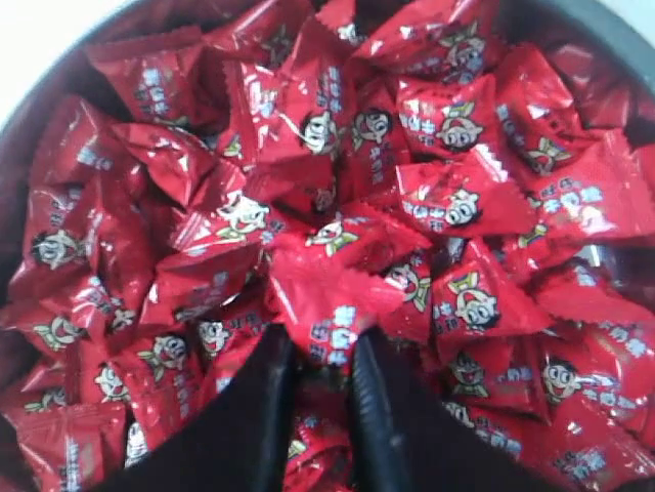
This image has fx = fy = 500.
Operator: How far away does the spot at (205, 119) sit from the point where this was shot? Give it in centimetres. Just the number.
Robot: 16.5
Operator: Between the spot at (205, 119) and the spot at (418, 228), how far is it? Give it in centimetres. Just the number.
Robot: 7.7
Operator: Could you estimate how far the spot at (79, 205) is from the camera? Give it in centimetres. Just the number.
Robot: 15.7
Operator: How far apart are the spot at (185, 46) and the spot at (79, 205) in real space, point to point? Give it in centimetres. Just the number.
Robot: 5.9
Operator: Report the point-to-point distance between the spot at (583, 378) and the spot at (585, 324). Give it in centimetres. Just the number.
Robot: 1.9
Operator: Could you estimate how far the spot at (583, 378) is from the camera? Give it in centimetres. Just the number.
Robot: 15.6
